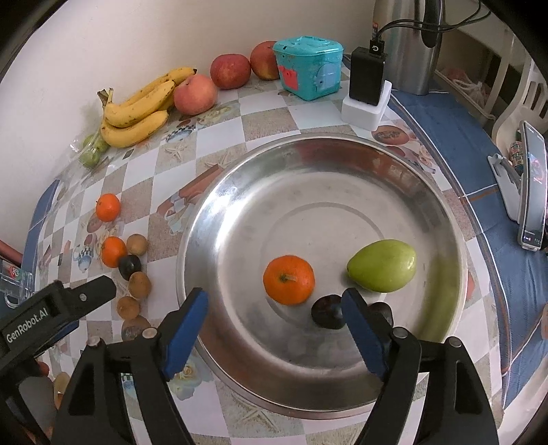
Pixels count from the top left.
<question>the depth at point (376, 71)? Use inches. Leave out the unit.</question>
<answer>5.8</answer>
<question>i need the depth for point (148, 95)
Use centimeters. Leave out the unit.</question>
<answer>24.2</answer>
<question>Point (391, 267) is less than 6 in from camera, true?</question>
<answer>Yes.</answer>
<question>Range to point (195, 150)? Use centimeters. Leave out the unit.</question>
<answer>24.3</answer>
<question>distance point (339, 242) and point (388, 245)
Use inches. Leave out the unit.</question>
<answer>1.9</answer>
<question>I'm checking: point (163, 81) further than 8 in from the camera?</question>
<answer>Yes.</answer>
